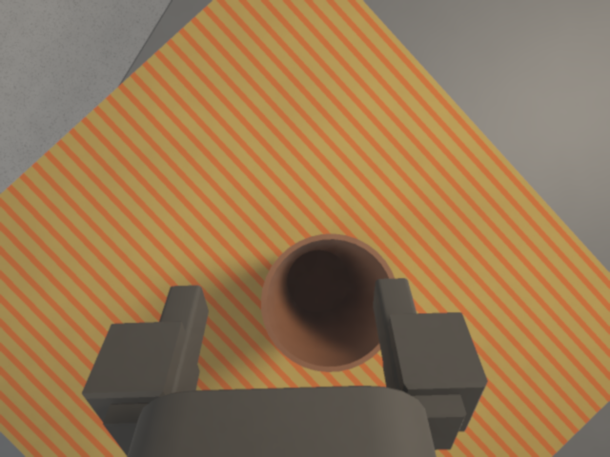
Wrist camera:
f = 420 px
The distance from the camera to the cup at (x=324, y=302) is 0.316 m.
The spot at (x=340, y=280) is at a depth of 0.316 m.
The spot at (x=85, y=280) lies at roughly 0.312 m from the camera.
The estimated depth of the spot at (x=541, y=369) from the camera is 0.328 m.
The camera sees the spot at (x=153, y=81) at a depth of 0.312 m.
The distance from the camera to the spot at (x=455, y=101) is 0.323 m.
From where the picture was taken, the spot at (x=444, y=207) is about 0.323 m away.
